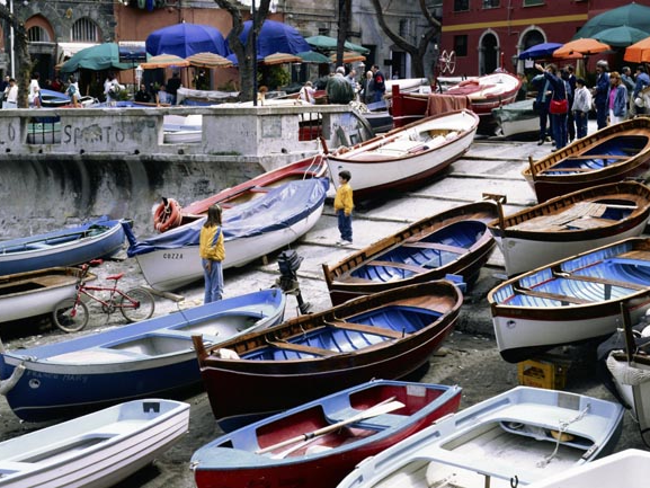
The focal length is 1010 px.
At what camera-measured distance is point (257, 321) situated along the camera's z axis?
11879 mm

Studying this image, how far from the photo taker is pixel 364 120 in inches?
805

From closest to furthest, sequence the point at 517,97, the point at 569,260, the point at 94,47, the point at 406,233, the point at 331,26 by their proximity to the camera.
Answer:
1. the point at 569,260
2. the point at 406,233
3. the point at 517,97
4. the point at 94,47
5. the point at 331,26

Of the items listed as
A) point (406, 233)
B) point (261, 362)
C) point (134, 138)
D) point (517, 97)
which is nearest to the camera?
point (261, 362)

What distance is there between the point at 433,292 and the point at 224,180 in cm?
767

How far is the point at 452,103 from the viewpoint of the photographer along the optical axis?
21346 millimetres

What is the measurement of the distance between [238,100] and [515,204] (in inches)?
470

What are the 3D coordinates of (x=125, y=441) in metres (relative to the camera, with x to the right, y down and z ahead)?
(-1.72, 1.70, 8.74)

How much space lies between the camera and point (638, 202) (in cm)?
1369

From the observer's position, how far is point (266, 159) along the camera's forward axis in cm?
1811

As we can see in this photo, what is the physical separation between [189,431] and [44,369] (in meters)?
1.58

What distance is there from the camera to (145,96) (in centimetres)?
2815

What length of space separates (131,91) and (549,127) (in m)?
16.3

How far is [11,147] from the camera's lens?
66.8 ft

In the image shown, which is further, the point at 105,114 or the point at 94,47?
the point at 94,47

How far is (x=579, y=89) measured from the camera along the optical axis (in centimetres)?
1846

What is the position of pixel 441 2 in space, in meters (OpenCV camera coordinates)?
(4.91, -10.21, 42.91)

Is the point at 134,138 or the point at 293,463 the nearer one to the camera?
the point at 293,463

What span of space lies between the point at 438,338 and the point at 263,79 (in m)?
23.3

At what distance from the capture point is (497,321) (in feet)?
33.2

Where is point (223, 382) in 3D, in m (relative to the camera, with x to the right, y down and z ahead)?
(-0.95, 1.30, 9.55)

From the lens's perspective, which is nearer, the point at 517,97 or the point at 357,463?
the point at 357,463

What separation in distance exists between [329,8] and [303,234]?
82.9ft
